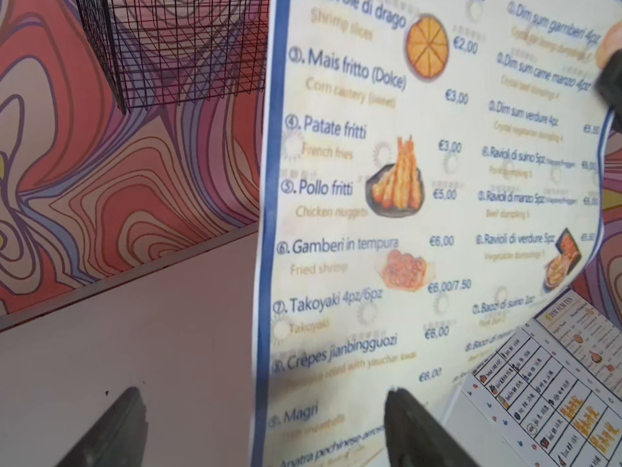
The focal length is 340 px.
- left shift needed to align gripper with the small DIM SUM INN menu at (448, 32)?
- No
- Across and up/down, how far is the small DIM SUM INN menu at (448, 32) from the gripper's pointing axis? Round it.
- Right: 0.07 meters / up: 0.09 meters
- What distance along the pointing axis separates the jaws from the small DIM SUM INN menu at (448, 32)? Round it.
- 0.08 meters
